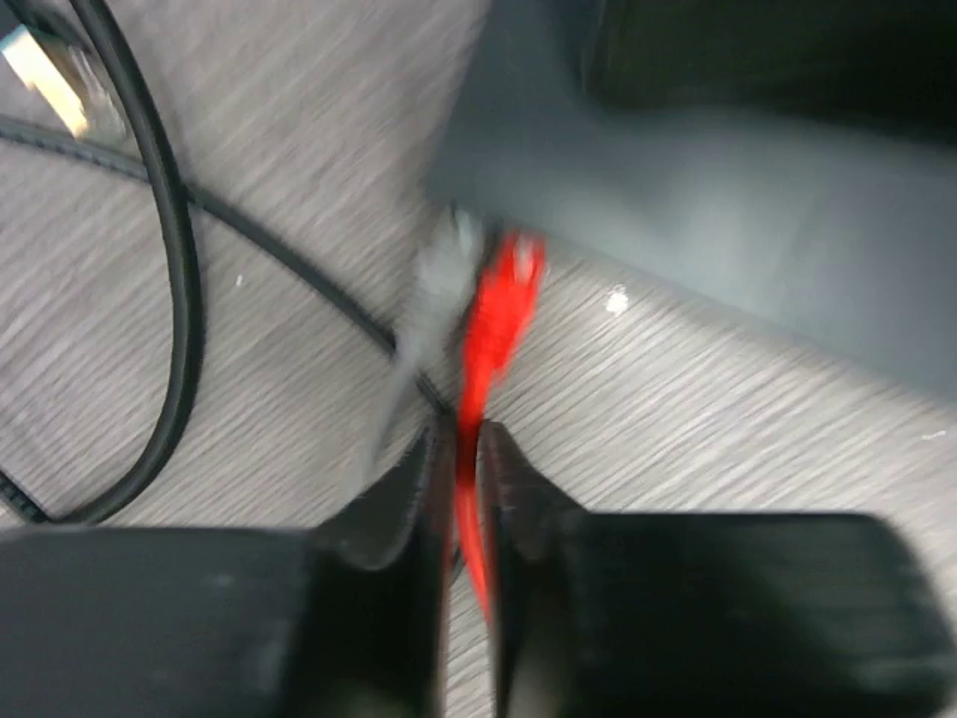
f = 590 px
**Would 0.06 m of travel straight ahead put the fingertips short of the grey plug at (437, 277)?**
No

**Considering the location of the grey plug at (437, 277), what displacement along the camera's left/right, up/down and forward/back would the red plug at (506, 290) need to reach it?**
0.017 m to the left / 0.004 m up / 0.006 m forward

